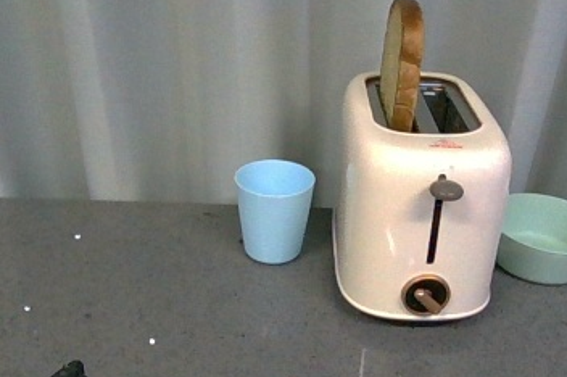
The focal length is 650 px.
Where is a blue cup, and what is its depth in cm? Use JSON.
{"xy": [284, 184], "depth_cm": 64.9}
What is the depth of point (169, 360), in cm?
51.4
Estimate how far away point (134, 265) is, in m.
0.63
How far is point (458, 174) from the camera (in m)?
0.48
